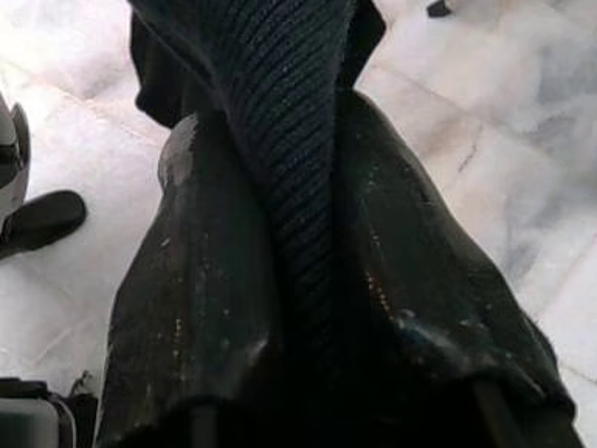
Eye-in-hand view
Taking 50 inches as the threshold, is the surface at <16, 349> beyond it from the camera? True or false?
false
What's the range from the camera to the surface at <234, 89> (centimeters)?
Its depth is about 6.7 centimeters.
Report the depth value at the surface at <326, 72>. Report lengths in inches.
Roughly 2.6 inches.
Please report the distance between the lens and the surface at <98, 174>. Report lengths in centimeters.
The depth is 89.6 centimeters.
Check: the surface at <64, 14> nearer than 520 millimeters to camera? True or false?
false
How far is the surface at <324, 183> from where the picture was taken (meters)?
I'd say 0.064 meters.
